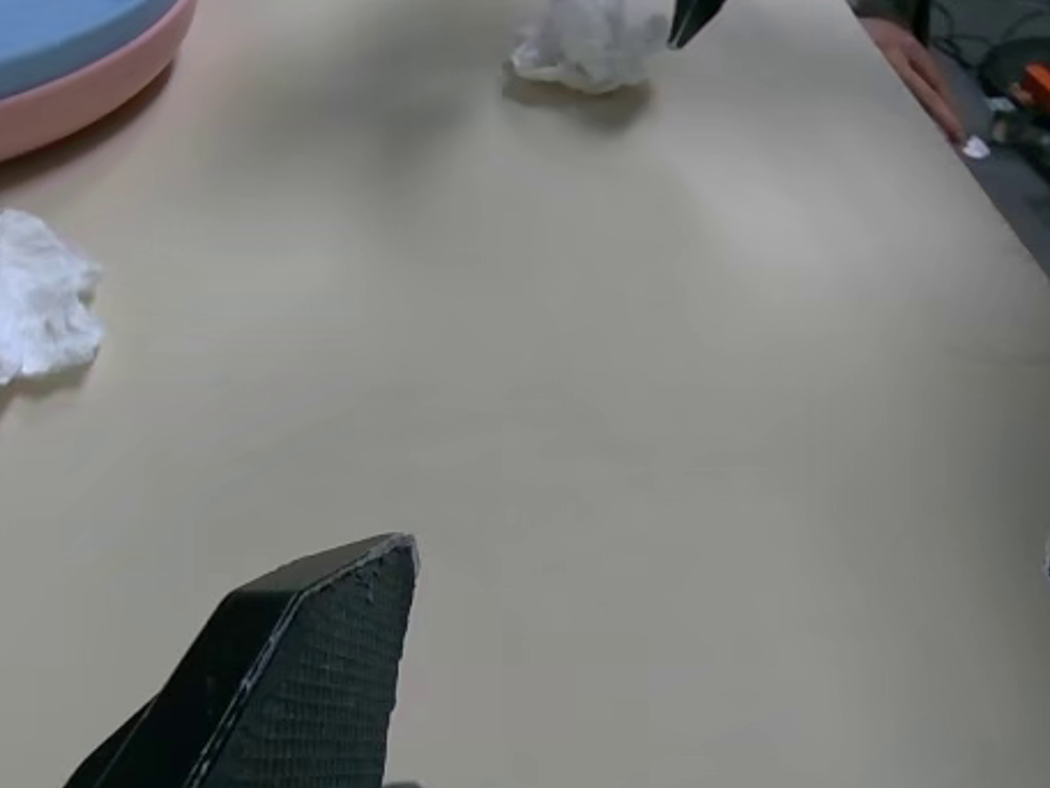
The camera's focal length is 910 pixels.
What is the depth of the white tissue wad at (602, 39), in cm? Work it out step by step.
Physical size ≈ 3.6 cm
Opposite edges: (546, 14), (646, 60)
Size in pixels = sqrt((646 - 546)^2 + (60 - 14)^2) = 110 px
Distance = focal length * physical size / size in pixels = 910 * 3.6 / 110 = 29.8 cm
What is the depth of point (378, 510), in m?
0.184
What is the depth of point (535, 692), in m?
0.159
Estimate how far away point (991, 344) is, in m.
0.229
